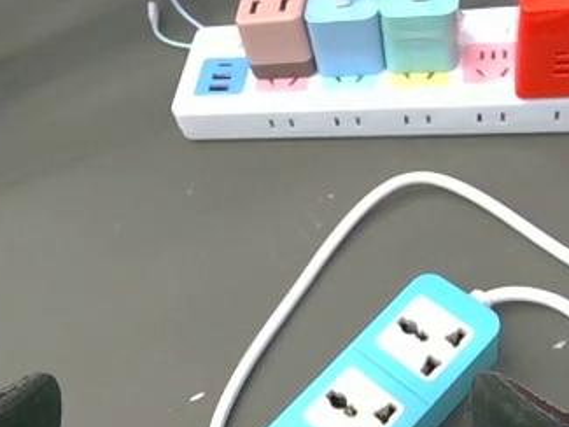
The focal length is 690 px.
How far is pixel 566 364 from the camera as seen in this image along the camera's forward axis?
0.324 metres

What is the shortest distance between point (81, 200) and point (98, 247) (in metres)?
0.046

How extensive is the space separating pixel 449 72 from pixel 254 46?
11.7 centimetres

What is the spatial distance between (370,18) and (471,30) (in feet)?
0.237

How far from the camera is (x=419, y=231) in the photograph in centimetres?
38.8

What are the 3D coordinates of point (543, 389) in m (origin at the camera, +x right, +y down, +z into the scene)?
(0.124, 0.084, 0.319)

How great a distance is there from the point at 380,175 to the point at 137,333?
0.563 feet

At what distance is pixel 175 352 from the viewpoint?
378mm

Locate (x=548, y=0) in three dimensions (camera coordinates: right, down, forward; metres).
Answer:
(0.128, -0.102, 0.346)

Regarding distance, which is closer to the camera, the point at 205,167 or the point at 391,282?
the point at 391,282

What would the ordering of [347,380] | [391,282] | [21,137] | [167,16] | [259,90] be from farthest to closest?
1. [167,16]
2. [21,137]
3. [259,90]
4. [391,282]
5. [347,380]

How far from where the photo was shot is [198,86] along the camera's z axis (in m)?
0.459

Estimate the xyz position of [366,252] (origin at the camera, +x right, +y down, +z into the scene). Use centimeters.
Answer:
(4.6, 2.3, 38.8)

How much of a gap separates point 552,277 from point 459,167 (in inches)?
3.50

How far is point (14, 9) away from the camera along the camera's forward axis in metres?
0.622

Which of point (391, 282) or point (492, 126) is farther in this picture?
point (492, 126)

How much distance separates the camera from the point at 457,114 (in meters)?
0.409

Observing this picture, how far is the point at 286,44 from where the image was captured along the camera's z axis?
42.2 cm

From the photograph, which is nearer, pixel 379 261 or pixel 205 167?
pixel 379 261

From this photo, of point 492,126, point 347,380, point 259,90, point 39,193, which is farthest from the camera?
point 39,193

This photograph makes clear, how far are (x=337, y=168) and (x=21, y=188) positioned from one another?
22.4 centimetres

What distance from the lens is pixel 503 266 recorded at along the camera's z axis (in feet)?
1.191

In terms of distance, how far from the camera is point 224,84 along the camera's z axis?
1.487ft
